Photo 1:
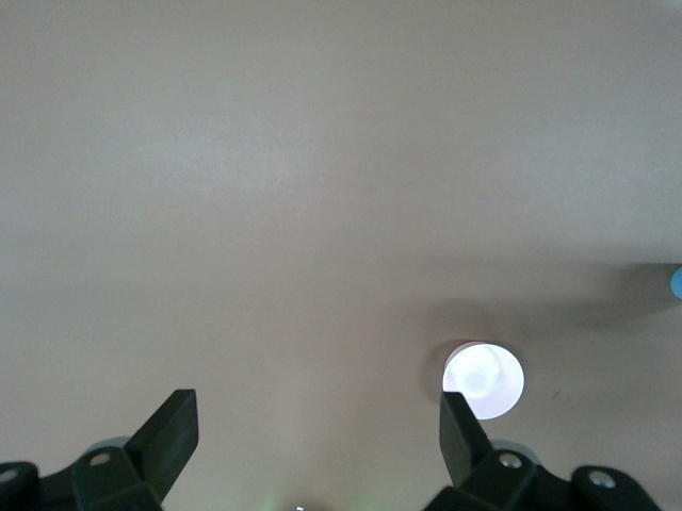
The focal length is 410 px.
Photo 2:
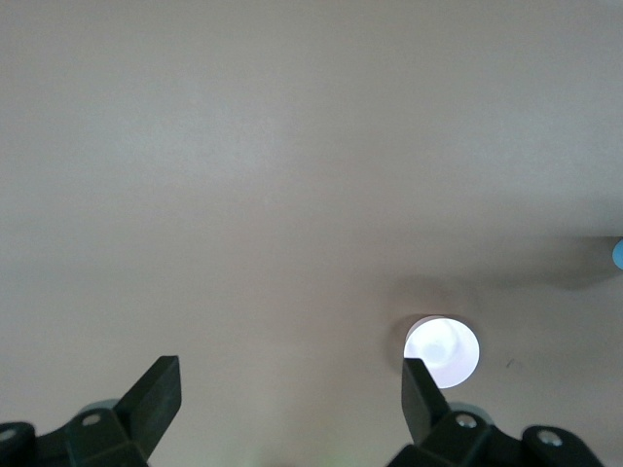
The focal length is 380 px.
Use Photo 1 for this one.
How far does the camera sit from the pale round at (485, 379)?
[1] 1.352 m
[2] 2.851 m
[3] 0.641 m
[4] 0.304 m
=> 3
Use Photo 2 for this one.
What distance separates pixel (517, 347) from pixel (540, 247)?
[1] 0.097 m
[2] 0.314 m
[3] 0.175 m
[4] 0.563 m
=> 3
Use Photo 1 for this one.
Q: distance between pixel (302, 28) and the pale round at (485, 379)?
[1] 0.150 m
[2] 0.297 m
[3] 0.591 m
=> 3
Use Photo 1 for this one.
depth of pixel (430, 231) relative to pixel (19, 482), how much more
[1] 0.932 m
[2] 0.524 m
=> 2
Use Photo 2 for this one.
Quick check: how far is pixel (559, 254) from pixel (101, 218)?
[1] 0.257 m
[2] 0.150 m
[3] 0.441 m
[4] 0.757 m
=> 4
